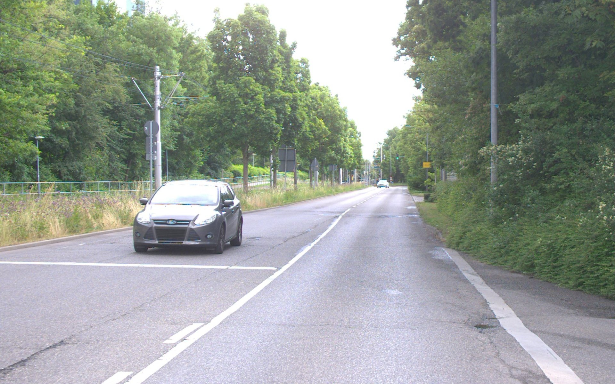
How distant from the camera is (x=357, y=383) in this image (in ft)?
27.6

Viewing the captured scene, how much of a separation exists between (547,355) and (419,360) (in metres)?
1.21

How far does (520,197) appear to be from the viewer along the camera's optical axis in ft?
69.5

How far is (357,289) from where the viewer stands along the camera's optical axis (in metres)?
15.7

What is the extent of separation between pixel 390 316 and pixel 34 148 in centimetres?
6187

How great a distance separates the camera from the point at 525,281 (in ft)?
57.7

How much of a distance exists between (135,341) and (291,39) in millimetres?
61039

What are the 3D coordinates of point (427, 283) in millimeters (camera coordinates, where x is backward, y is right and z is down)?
(-16785, 1863, 1444)

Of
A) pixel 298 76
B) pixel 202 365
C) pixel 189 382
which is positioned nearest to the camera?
pixel 189 382

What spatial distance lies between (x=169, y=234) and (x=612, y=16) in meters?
9.15

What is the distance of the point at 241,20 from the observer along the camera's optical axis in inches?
2332

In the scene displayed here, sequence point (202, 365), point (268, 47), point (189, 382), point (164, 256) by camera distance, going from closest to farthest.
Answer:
point (189, 382)
point (202, 365)
point (164, 256)
point (268, 47)

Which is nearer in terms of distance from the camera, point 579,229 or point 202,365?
point 202,365

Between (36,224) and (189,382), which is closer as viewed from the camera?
(189,382)

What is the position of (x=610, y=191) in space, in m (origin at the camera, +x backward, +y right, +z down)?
(-15.70, 4.37, 0.05)

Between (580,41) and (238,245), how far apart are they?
880cm

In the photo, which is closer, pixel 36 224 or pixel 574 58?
pixel 574 58

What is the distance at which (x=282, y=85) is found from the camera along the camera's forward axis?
58.5 m

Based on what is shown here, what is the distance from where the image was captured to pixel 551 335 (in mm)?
11388

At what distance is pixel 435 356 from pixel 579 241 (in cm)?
718

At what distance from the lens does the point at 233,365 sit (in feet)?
29.5

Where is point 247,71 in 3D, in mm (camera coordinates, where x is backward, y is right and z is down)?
(-58738, -3104, -6187)

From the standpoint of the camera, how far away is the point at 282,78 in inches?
2302
